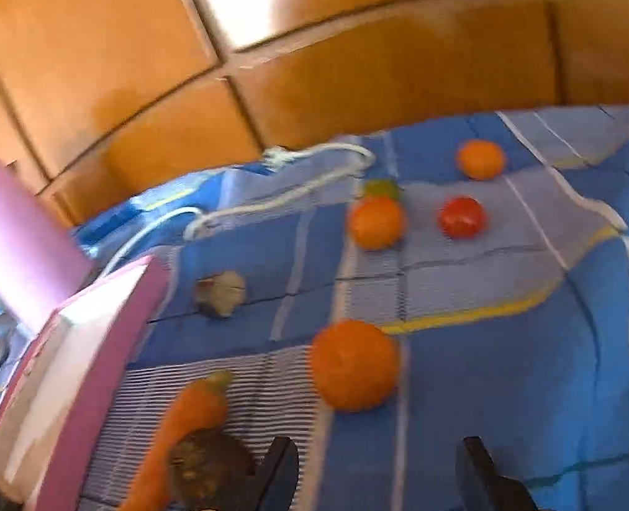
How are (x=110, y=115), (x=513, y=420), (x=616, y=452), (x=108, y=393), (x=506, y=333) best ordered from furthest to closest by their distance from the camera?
(x=110, y=115) > (x=108, y=393) > (x=506, y=333) > (x=513, y=420) > (x=616, y=452)

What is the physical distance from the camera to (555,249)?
19.4 centimetres

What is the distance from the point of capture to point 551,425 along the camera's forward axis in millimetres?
113

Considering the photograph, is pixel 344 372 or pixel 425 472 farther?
pixel 344 372

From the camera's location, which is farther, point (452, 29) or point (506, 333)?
point (452, 29)

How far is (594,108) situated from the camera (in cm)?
34.4

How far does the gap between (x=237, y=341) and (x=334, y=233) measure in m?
0.111

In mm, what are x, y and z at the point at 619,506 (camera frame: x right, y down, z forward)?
(100, 79, 75)

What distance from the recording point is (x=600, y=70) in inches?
13.55

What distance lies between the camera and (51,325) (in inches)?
14.50

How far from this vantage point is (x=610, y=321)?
0.130 meters

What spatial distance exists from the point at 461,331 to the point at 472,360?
0.020 meters

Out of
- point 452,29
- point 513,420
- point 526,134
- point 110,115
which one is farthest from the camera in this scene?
point 110,115

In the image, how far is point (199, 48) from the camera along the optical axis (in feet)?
1.385

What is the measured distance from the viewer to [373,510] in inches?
4.61

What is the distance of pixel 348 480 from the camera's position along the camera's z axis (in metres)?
0.132

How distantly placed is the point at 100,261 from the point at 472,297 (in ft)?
1.715

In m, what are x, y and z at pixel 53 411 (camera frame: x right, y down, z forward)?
(-0.241, 0.118, 0.262)

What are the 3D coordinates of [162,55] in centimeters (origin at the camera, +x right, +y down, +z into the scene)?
(-20.6, -27.3, 42.9)

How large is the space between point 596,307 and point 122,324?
30.6cm

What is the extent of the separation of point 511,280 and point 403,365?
0.259 ft

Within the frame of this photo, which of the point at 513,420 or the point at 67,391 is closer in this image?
the point at 513,420

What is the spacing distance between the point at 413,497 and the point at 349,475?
0.029 meters
